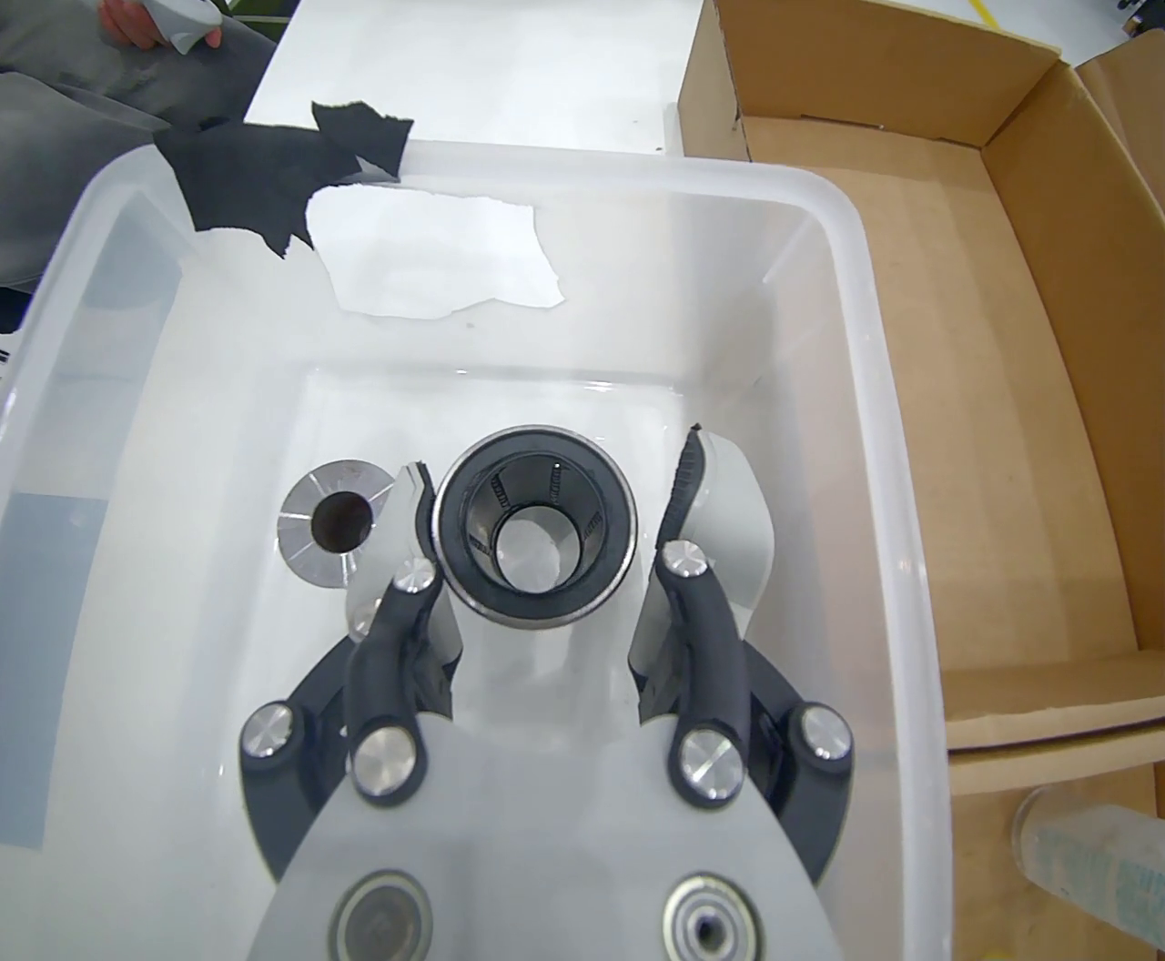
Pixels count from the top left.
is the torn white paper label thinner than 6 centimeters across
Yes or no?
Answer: No.
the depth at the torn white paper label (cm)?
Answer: 13.7
